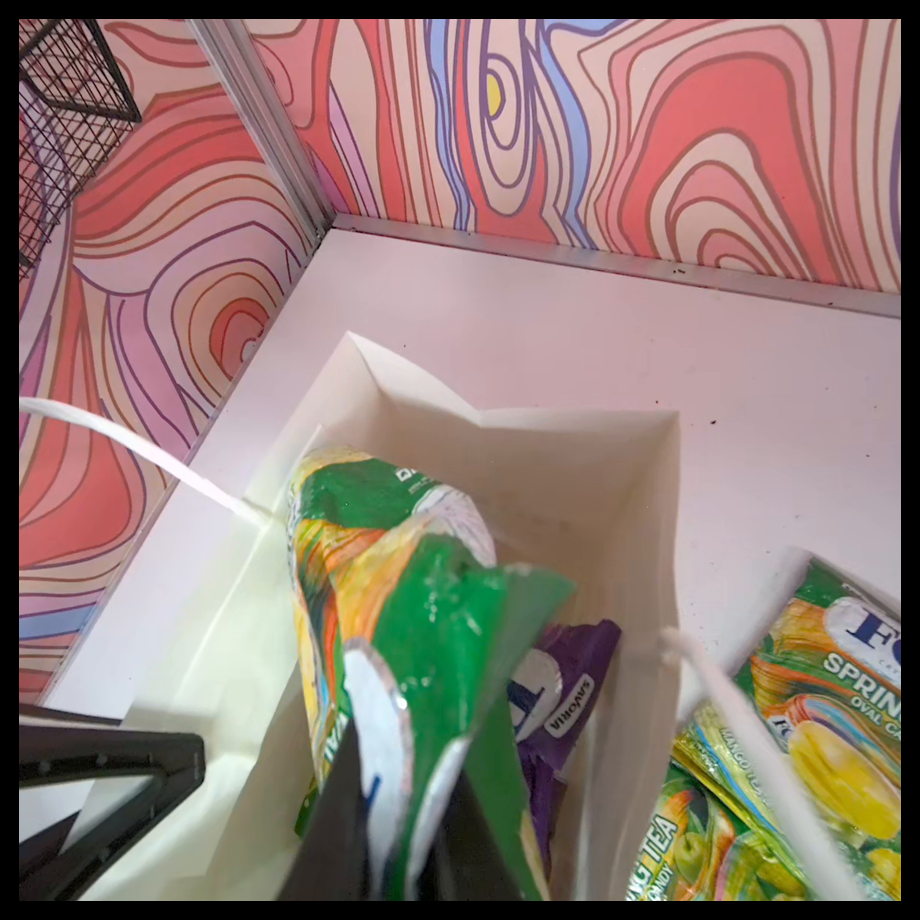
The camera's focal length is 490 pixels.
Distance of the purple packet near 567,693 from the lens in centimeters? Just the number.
17.3

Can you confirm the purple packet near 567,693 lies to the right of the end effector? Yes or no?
Yes.

